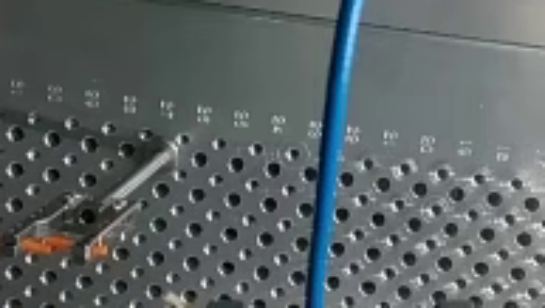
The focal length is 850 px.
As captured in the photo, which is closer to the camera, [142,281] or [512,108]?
[512,108]

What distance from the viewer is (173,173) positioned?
46.8 centimetres

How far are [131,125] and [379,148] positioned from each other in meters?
0.134

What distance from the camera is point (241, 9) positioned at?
0.448 m

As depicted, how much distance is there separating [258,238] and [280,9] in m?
0.124

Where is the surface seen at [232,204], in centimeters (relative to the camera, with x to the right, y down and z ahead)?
(-2.2, 2.8, 47.1)

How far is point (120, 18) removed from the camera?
454 millimetres

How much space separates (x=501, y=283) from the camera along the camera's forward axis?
458 mm

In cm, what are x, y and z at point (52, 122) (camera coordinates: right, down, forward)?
(-11.8, -1.6, 47.0)

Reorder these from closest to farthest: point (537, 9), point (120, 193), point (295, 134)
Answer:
point (120, 193)
point (537, 9)
point (295, 134)

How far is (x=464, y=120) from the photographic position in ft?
1.449

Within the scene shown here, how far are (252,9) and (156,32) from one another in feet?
0.169

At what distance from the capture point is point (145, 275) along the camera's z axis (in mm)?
481

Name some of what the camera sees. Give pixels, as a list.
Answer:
- blue cable (340,125)

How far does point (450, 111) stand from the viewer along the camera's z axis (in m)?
0.442

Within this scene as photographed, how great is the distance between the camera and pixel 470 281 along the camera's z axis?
460 millimetres

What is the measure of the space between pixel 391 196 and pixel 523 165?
0.072 meters

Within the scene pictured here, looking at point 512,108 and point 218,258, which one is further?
point 218,258
